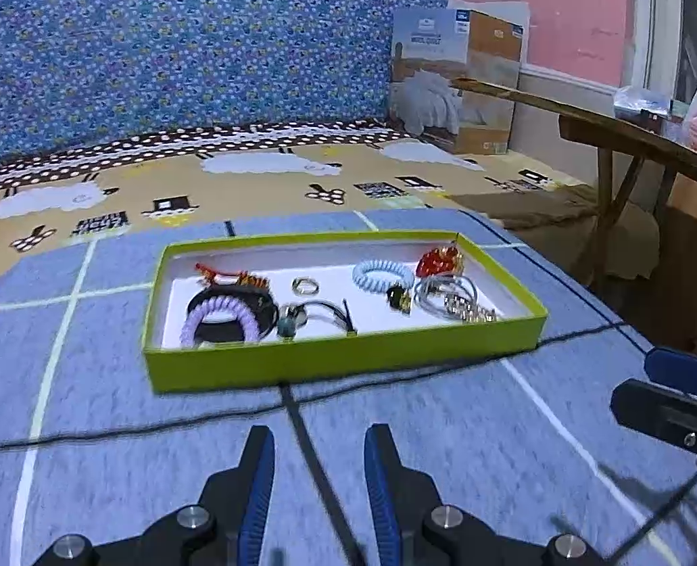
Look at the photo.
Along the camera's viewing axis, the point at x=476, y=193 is 91 centimetres out.
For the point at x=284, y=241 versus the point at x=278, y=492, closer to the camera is the point at x=278, y=492.
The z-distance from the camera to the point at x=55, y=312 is 29 centimetres.
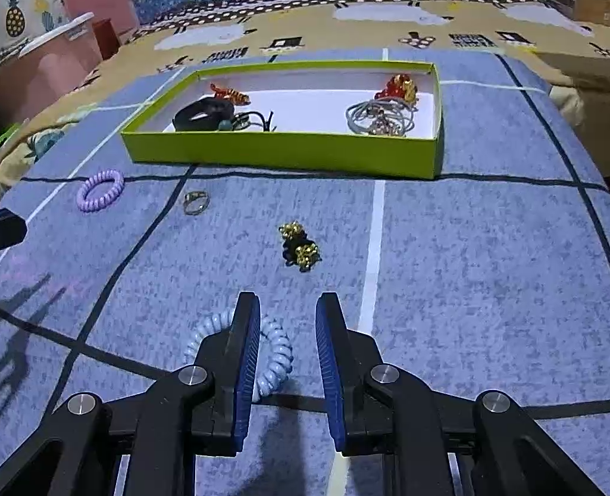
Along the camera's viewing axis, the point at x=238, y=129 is 33 centimetres out.
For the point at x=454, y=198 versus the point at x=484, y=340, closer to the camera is the point at x=484, y=340.
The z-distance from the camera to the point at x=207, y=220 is 25 centimetres.
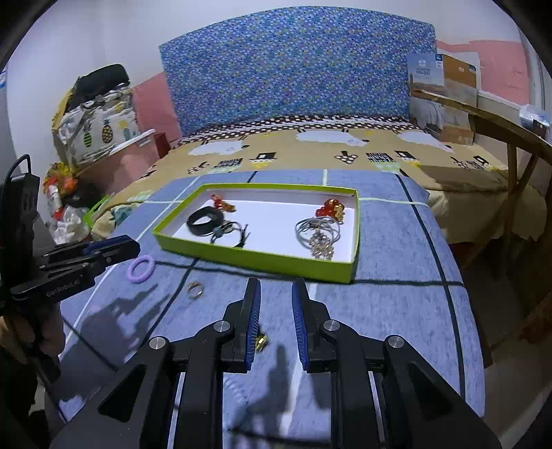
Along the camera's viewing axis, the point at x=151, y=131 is 105 centimetres out.
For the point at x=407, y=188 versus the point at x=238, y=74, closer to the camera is the point at x=407, y=188.
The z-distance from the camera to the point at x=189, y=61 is 104 centimetres.
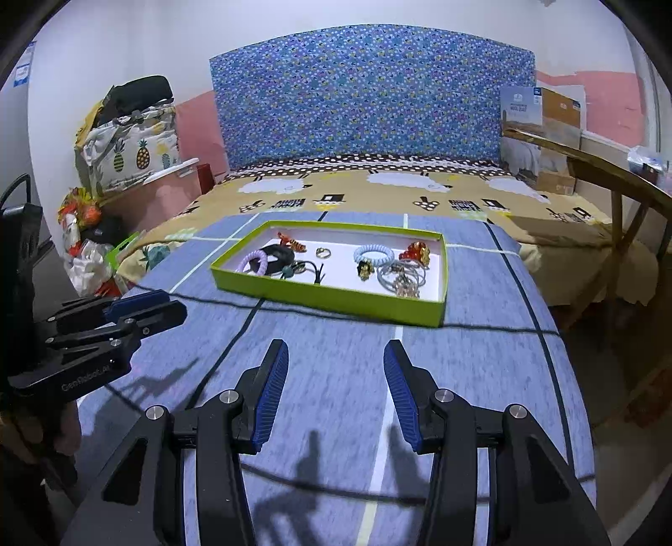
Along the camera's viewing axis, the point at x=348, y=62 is 102 centimetres out.
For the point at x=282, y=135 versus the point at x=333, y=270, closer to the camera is the point at x=333, y=270.
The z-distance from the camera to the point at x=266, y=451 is 15 centimetres.
